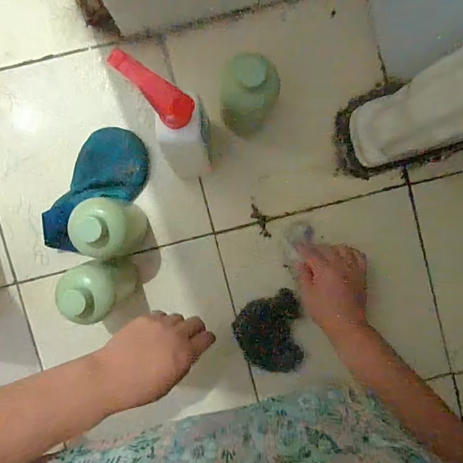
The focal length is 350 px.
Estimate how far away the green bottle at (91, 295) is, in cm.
45.4
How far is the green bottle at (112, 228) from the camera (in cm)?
45.1
